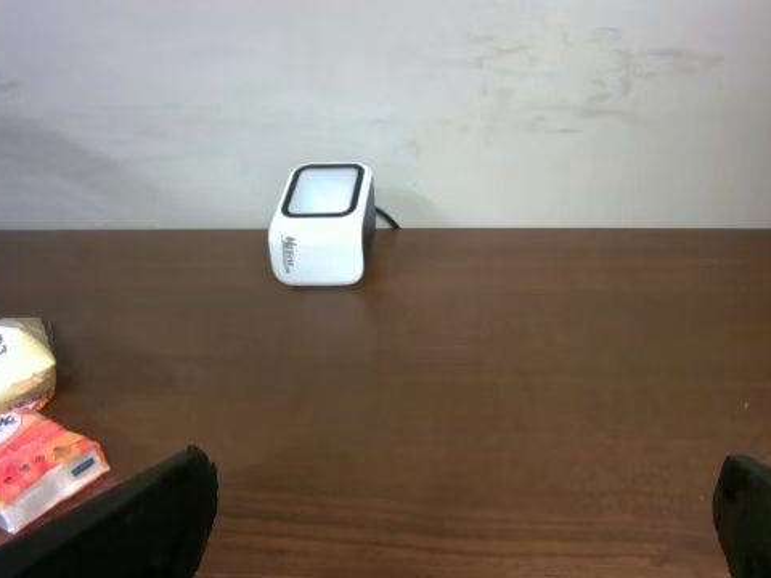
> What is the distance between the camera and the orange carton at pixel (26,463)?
About 286 millimeters.
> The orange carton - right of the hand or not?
No.
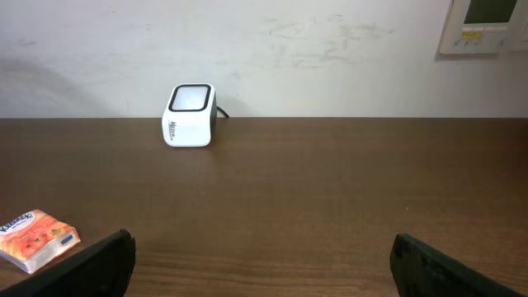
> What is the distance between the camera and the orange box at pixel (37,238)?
About 286 millimeters.
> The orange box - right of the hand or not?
No.
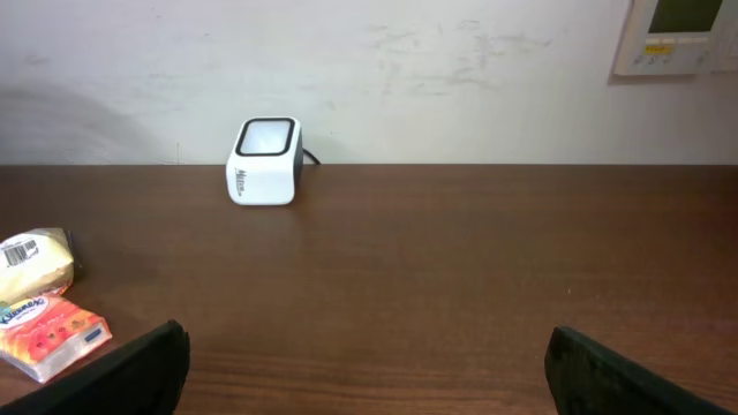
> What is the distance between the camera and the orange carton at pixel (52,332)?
About 286 millimeters.
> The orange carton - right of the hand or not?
No.
